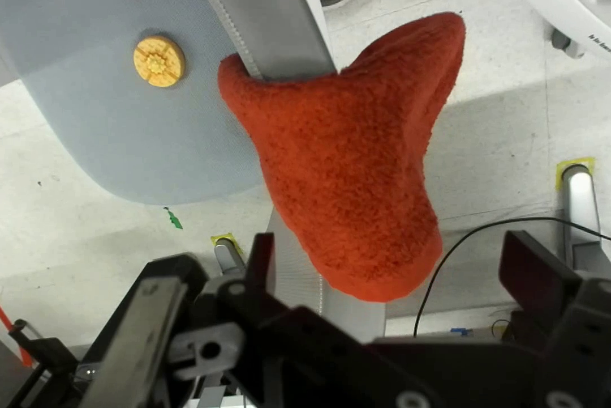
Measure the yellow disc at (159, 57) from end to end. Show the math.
True size ≈ 7.2 cm
Edge pixels: (159, 36), (159, 86)
Size in pixels = 86 - 36 = 50 px
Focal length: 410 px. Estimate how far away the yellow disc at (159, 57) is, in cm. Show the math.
Depth = focal length × true size / size in pixels = 410 × 7.2 / 50 = 59.0 cm
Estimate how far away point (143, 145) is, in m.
0.720
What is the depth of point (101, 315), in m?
1.761
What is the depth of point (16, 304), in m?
1.810
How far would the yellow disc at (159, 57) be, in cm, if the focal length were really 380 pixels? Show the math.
Depth = focal length × true size / size in pixels = 380 × 7.2 / 50 = 54.7 cm
